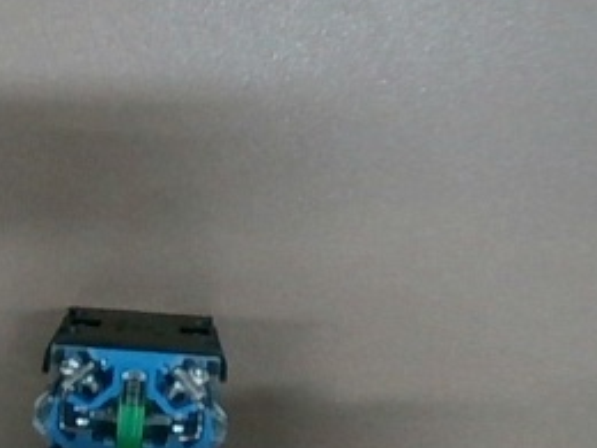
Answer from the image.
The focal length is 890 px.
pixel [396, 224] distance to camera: 7.9in
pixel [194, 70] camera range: 7.4in
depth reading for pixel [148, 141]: 7.4in
